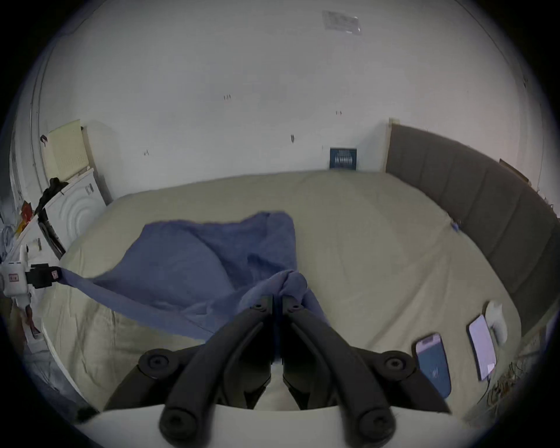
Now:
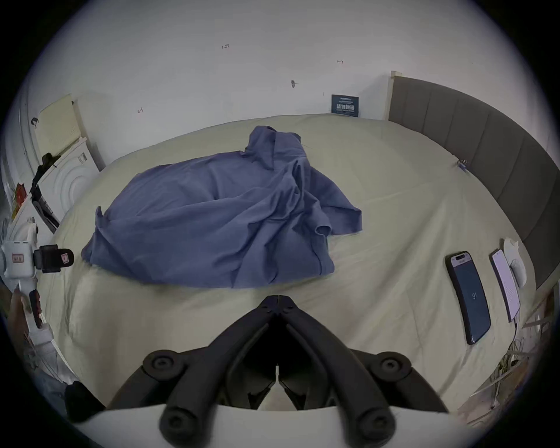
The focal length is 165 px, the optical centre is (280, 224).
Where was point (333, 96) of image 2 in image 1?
[332, 150]
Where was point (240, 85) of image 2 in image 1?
[242, 138]
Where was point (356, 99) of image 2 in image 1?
[354, 151]
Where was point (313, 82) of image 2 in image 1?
[312, 135]
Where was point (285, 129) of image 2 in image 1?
[281, 196]
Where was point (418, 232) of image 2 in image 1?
[388, 326]
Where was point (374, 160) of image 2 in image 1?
[362, 242]
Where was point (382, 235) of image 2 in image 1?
[352, 333]
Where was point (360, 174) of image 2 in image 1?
[345, 263]
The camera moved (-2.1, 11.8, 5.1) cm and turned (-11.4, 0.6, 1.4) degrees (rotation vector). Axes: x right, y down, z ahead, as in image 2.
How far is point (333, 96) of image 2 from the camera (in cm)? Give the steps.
In image 1: (332, 150)
Lens distortion: too large to triangulate
Estimated depth ~ 72.9 cm
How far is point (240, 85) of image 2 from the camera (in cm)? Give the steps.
In image 1: (242, 138)
Lens distortion: too large to triangulate
Estimated depth ~ 66.7 cm
